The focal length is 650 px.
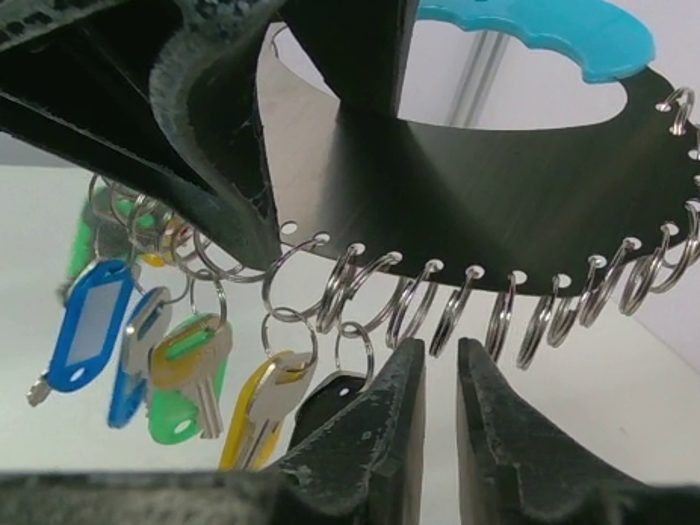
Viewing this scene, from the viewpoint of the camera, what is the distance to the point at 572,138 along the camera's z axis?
0.537 feet

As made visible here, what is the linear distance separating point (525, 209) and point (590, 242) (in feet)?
0.059

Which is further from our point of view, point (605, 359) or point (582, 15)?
point (605, 359)

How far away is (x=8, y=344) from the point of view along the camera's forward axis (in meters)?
0.444

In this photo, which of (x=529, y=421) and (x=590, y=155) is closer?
(x=529, y=421)

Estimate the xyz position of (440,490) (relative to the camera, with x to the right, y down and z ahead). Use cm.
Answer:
(6.0, 15.1, 42.3)

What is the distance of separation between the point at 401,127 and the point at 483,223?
0.133 ft

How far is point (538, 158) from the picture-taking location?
0.161m

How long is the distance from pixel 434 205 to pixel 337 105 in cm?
4.6

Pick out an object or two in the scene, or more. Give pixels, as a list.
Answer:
- black-headed key [321,397]

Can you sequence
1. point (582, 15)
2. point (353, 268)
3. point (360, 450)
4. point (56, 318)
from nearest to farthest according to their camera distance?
point (360, 450) < point (353, 268) < point (582, 15) < point (56, 318)

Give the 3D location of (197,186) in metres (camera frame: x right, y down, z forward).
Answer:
(-0.030, -0.015, 0.136)

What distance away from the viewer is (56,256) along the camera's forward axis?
53.4 centimetres

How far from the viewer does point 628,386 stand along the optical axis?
22.95 inches

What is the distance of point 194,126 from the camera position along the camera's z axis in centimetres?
10.4

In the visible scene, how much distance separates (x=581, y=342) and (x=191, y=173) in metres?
0.568

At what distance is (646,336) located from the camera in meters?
0.670

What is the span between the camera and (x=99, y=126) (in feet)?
0.415
